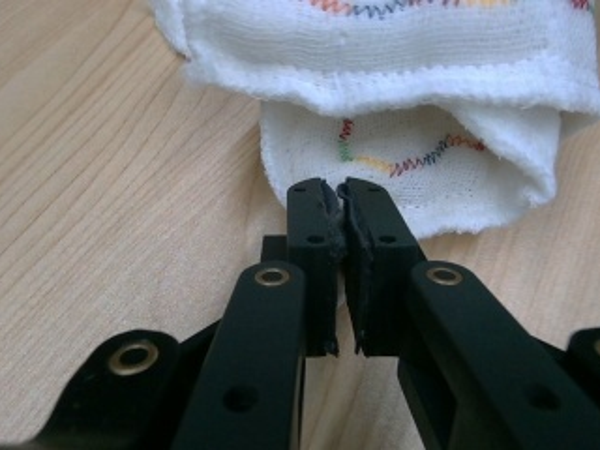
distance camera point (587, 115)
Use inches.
3.6 in
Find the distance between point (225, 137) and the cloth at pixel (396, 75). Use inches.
2.7 in
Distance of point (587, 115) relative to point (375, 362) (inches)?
3.0 in
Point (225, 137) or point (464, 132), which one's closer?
point (464, 132)
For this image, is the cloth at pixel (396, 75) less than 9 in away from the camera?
yes
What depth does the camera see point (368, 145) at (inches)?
4.2 in
